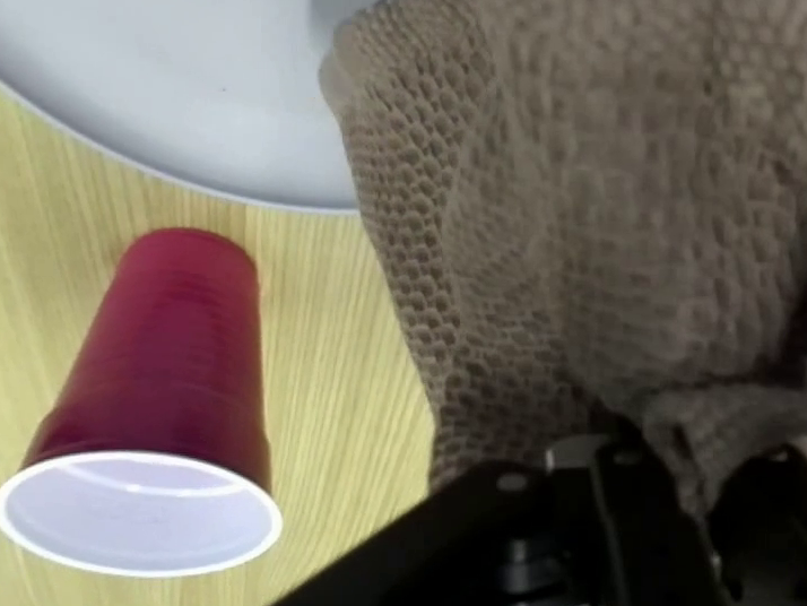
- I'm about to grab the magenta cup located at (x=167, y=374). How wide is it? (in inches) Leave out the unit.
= 3.1
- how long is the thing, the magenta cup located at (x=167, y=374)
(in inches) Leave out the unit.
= 5.0
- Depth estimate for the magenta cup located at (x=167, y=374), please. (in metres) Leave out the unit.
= 0.287
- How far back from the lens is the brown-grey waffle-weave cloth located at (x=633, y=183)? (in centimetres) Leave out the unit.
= 13.1
